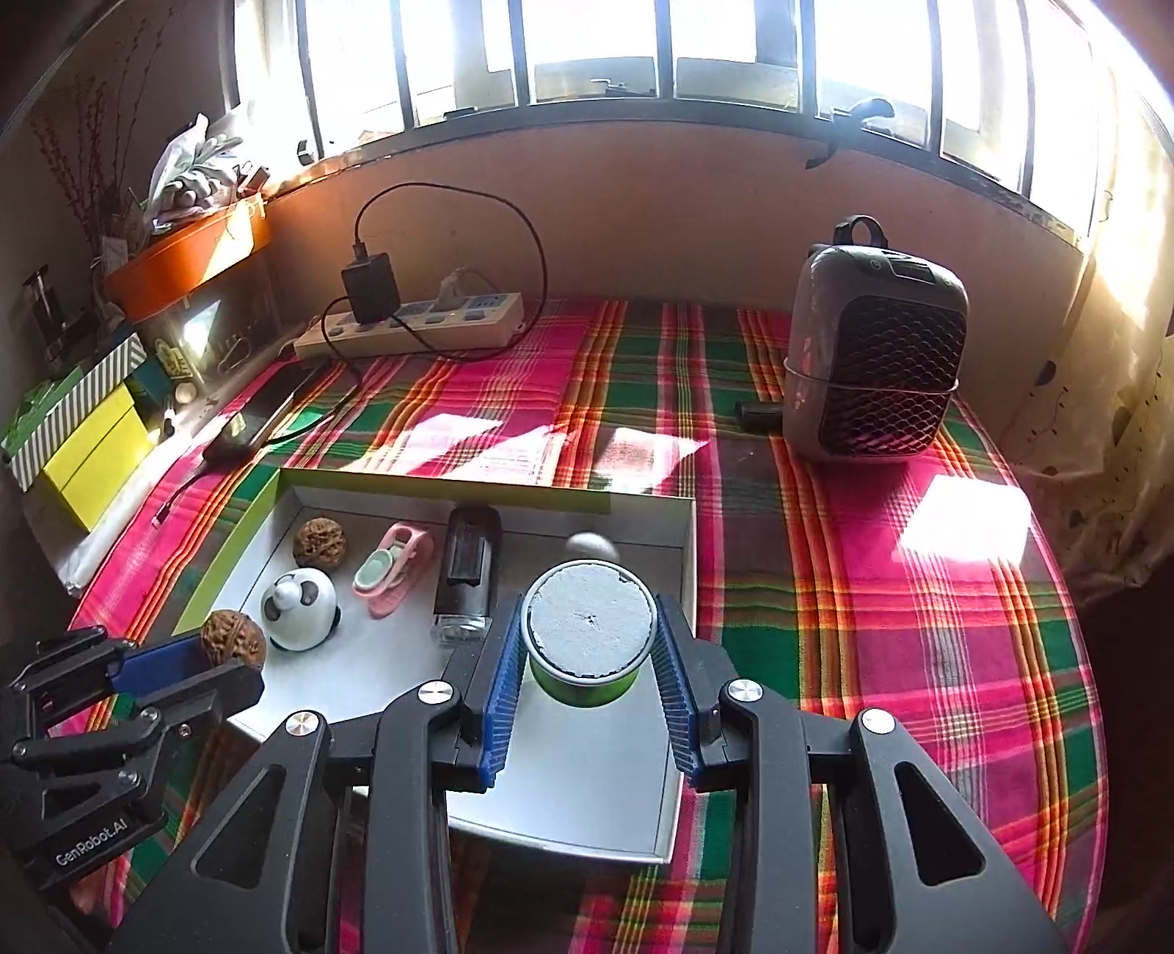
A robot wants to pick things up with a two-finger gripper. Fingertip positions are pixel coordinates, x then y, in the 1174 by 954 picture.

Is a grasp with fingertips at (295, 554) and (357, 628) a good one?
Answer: No

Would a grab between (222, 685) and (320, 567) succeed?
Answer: No

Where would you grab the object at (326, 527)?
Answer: [[260, 652], [362, 531]]

